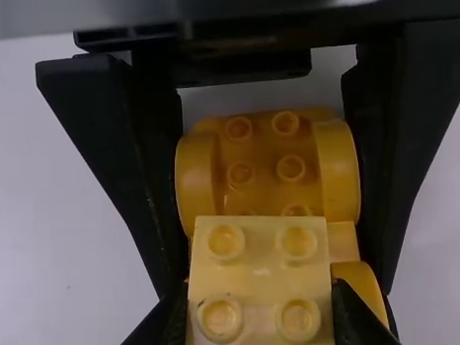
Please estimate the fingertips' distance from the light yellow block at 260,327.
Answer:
Around 1.2 cm, I'd say.
